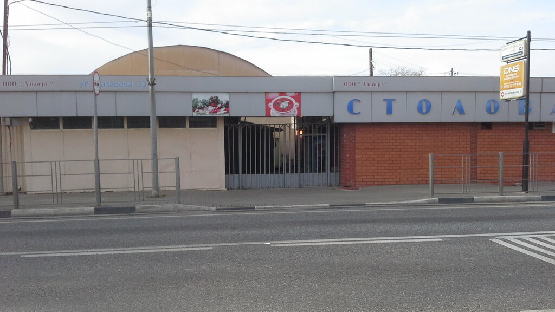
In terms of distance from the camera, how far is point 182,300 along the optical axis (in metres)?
4.83

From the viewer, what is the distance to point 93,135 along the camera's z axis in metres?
14.6

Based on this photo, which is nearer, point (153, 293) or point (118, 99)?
point (153, 293)

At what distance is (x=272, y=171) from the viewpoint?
51.4ft

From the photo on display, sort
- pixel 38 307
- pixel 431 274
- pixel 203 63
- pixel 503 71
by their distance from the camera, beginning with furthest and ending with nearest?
pixel 203 63, pixel 503 71, pixel 431 274, pixel 38 307

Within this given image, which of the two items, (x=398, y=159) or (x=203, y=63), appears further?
(x=203, y=63)

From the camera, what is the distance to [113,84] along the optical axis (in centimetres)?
1412

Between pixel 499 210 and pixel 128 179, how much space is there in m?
11.3

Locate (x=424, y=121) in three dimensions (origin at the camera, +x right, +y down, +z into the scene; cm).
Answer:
(511, -120, 1518)

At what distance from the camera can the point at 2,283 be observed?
5496mm

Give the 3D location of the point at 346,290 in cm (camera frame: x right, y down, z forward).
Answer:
(80, 156, 505)

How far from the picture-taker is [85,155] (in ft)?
48.1

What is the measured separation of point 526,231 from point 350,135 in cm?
774

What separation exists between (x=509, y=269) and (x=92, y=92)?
42.1 feet

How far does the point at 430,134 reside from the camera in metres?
15.6

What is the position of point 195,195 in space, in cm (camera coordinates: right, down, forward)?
(-257, 125, 1371)

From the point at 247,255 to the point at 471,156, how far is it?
11417 mm

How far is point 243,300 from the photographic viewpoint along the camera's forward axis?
479 centimetres

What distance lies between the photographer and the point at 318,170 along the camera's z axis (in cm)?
1588

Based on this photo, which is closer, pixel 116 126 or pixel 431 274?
pixel 431 274

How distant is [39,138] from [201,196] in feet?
19.3

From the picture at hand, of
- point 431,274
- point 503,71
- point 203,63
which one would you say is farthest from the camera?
point 203,63

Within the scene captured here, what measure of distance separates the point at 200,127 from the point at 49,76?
16.4 ft
